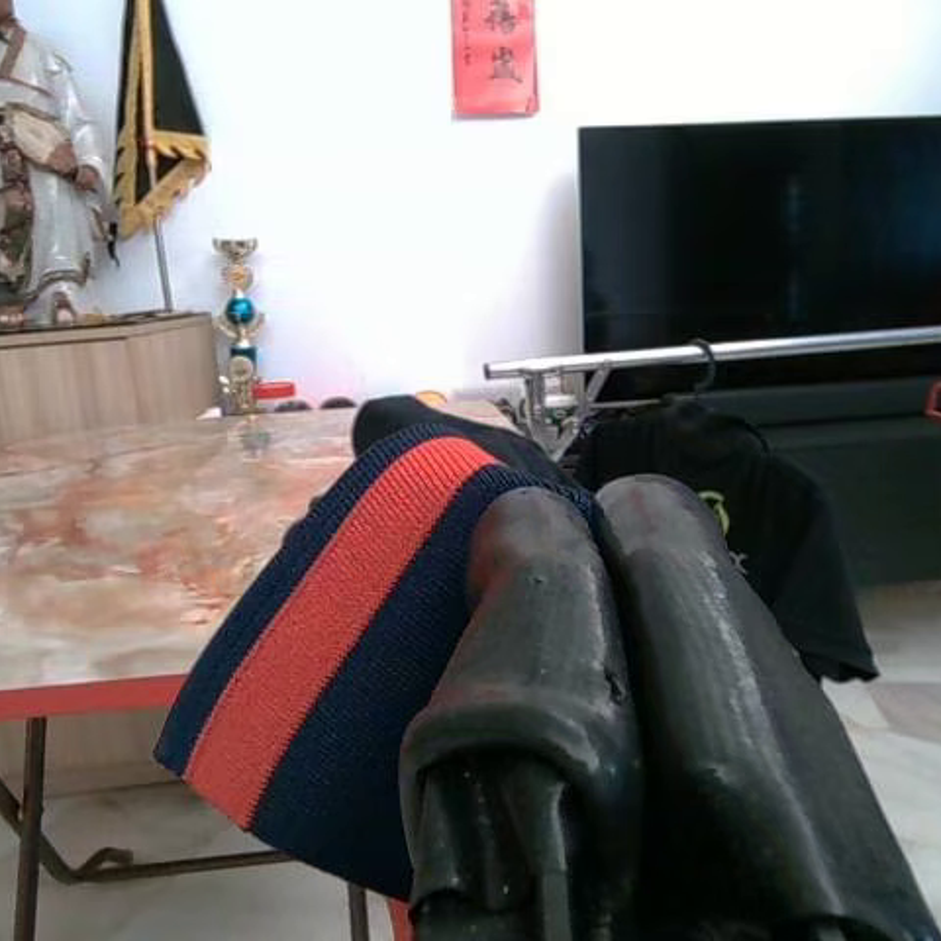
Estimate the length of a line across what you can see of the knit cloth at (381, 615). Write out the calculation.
True size ~ 5.8 cm
Edges: (268, 844), (468, 442)
Size in pixels = sqrt((468 - 268)**2 + (844 - 442)**2) = 449 px
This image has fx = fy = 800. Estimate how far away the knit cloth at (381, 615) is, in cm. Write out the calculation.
Distance = focal length * true size / size in pixels = 800 * 5.8 / 449 = 10.3 cm
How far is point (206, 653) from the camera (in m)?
0.108
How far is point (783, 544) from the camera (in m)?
0.975
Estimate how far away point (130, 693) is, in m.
0.503
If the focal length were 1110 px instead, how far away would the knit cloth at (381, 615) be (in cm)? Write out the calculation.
Distance = focal length * true size / size in pixels = 1110 * 5.8 / 449 = 14.3 cm
